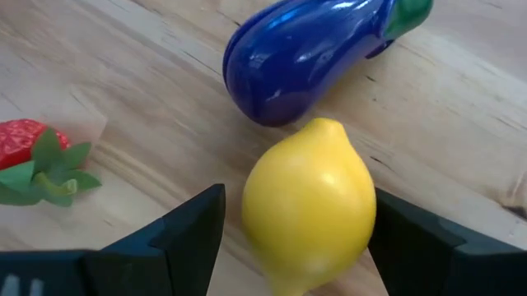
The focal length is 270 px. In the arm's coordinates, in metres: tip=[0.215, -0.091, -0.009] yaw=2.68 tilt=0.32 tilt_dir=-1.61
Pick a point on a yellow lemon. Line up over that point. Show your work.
Yellow lemon: at (309, 205)
Spot straight below the gripper: (293, 194)
Error right in the picture ≈ 0.006 m
Error up in the picture ≈ 0.004 m
Picture right, in the arm's axes = (cos(yaw), sin(yaw)) = (cos(2.68), sin(2.68)) = (-0.895, 0.445)
Picture up, in the arm's axes = (-sin(yaw), cos(yaw)) = (-0.445, -0.895)
Move = error right × picture right + error up × picture up = 0.006 × (-0.895, 0.445) + 0.004 × (-0.445, -0.895) = (-0.007, -0.001) m
Goal = tip + move = (0.215, -0.091) + (-0.007, -0.001) = (0.208, -0.092) m
Length of the move = √((-0.007)² + (-0.001)²) = 0.007 m
Lined up before the move (within 0.02 m)? 0.007 < 0.02, so yes
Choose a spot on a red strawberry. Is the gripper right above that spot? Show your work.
Red strawberry: at (27, 146)
Spot straight below the gripper: (293, 194)
Error right in the picture ≈ -0.097 m
Error up in the picture ≈ 0.020 m
Picture right, in the arm's axes = (cos(yaw), sin(yaw)) = (cos(2.68), sin(2.68)) = (-0.895, 0.445)
Picture up, in the arm's axes = (-sin(yaw), cos(yaw)) = (-0.445, -0.895)
Move = error right × picture right + error up × picture up = -0.097 × (-0.895, 0.445) + 0.020 × (-0.445, -0.895) = (0.078, -0.061) m
Goal = tip + move = (0.215, -0.091) + (0.078, -0.061) = (0.293, -0.152) m
Length of the move = √(0.078² + (-0.061)²) = 0.099 m
Lined up (within 0.02 m)? 0.099 ≥ 0.02, so no
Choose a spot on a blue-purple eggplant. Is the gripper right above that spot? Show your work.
Blue-purple eggplant: at (309, 53)
Spot straight below the gripper: (293, 194)
Error right in the picture ≈ 0.005 m
Error up in the picture ≈ 0.050 m
Picture right, in the arm's axes = (cos(yaw), sin(yaw)) = (cos(2.68), sin(2.68)) = (-0.895, 0.445)
Picture up, in the arm's axes = (-sin(yaw), cos(yaw)) = (-0.445, -0.895)
Move = error right × picture right + error up × picture up = 0.005 × (-0.895, 0.445) + 0.050 × (-0.445, -0.895) = (-0.027, -0.043) m
Goal = tip + move = (0.215, -0.091) + (-0.027, -0.043) = (0.188, -0.134) m
Length of the move = √((-0.027)² + (-0.043)²) = 0.051 m
Lined up (within 0.02 m)? 0.051 ≥ 0.02, so no
